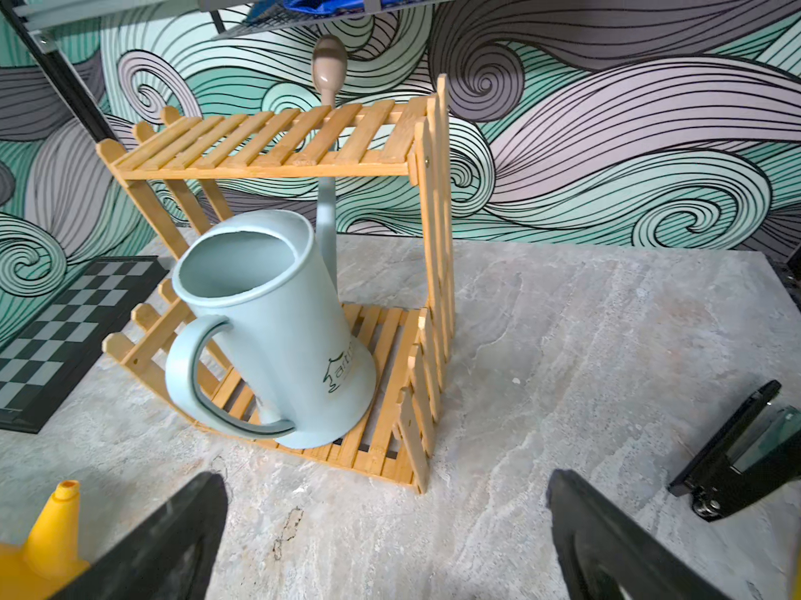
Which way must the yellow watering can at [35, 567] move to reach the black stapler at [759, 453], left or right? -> right
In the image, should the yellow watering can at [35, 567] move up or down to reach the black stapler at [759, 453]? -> up
